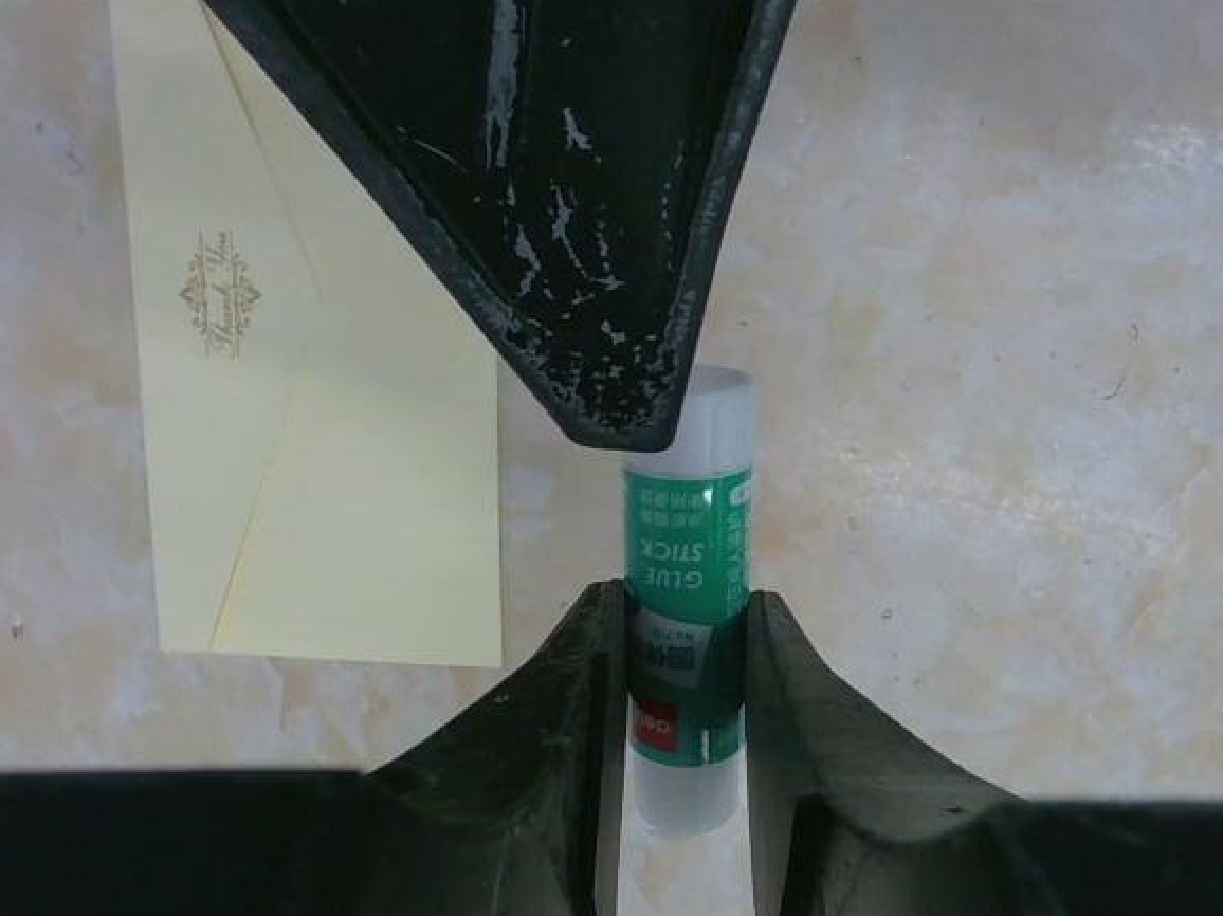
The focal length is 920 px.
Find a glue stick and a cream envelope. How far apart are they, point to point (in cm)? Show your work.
Glue stick: pixel (684, 481), depth: about 12.5 cm
Cream envelope: pixel (316, 358), depth: about 26.7 cm
Offset across the image: about 11.4 cm
Depth offset = 26.7 - 12.5 = 14.2 cm
Total distance = sqrt(offset across the image^2 + depth offset^2) = sqrt(11.4^2 + 14.2^2) = 18.2 cm
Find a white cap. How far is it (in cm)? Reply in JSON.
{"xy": [684, 794], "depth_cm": 14.4}
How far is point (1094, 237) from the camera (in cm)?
24.4
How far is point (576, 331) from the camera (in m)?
0.097
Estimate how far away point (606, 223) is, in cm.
9.2
